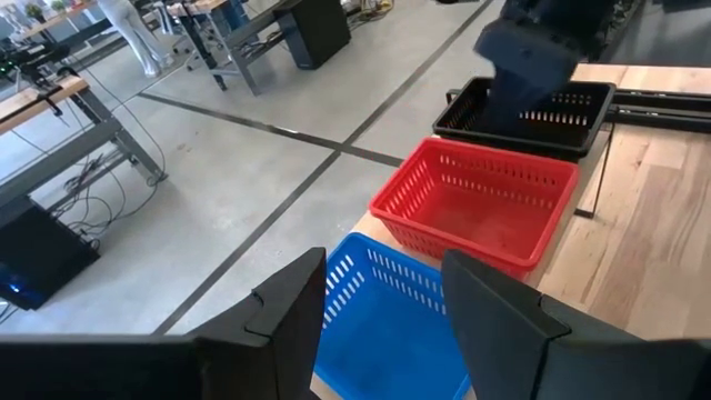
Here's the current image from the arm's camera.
Say the depth of the spot at (x=258, y=117). In cm, please. -> 313 centimeters
Depth to the spot at (x=394, y=36), please. In cm, please. -> 349 centimeters
Which of the two, the spot at (x=546, y=292) or the spot at (x=314, y=86), is further from the camera? -> the spot at (x=314, y=86)
